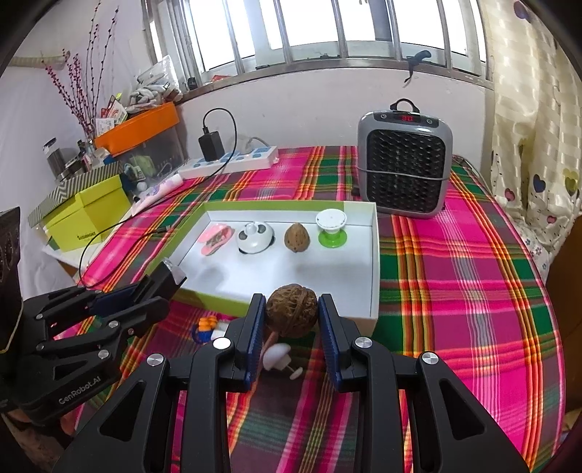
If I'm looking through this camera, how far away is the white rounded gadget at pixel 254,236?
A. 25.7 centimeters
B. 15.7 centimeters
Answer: A
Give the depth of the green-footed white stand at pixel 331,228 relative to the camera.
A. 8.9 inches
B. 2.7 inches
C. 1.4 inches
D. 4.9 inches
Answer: A
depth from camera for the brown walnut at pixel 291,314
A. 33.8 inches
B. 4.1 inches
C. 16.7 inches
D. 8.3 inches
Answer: B
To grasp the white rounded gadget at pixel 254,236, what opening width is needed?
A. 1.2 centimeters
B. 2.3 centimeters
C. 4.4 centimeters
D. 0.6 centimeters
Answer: C
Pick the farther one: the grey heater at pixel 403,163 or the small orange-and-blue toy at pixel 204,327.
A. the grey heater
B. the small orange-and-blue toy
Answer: A
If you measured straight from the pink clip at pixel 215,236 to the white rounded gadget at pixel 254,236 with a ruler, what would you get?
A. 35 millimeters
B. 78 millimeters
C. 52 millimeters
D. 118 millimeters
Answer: C
